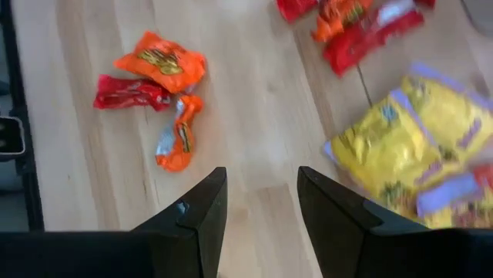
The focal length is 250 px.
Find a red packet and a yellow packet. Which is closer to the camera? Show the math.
Red packet: pixel (122, 93), depth ≈ 25.0 cm
Yellow packet: pixel (452, 109), depth ≈ 18.6 cm
Depths: 18.6 < 25.0
Closer: yellow packet
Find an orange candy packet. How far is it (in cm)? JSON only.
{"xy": [159, 60], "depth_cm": 23.9}
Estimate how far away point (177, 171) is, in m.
0.243
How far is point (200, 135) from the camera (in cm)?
24.7
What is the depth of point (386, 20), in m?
0.202
